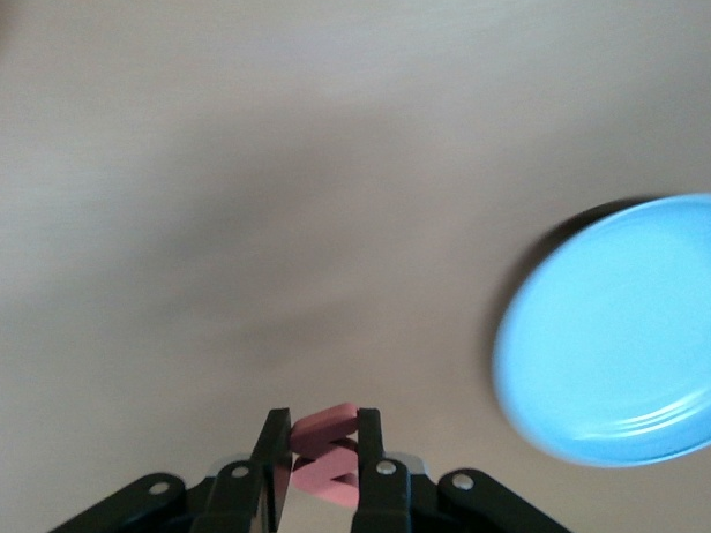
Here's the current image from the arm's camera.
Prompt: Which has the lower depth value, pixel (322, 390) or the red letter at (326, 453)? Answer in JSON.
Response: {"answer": "red letter at (326, 453)"}

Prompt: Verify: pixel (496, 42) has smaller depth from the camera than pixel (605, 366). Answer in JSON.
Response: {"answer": true}

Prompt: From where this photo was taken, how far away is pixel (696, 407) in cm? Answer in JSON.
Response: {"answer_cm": 32}

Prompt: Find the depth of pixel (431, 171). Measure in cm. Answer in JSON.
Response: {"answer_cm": 27}

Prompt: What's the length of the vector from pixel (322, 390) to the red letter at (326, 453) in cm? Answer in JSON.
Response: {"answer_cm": 18}

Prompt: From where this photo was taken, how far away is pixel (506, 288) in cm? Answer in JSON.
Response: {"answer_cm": 29}

